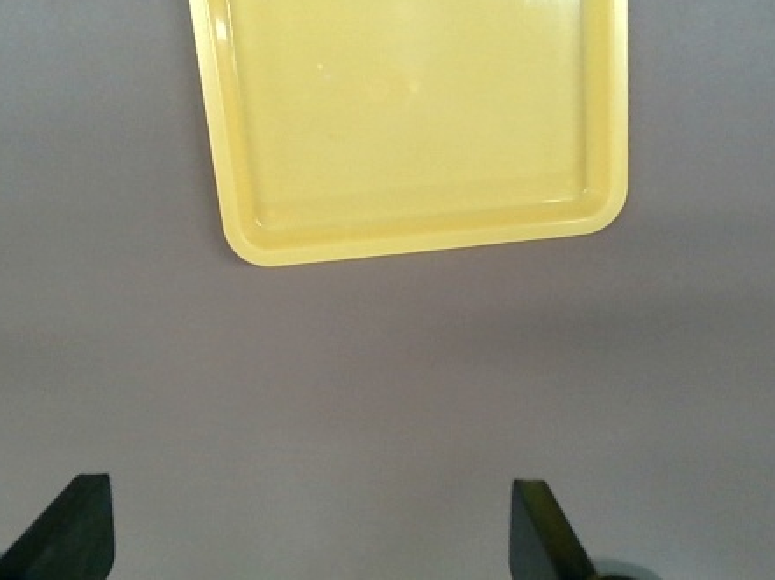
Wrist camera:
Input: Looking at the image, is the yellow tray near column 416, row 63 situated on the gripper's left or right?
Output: Right, as far as I can tell.
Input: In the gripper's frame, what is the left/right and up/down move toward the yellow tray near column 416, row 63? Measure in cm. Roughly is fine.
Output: The gripper should go 6 cm to the right and 16 cm up.
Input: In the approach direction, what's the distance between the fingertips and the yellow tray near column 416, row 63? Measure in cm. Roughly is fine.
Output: It's 41 cm.
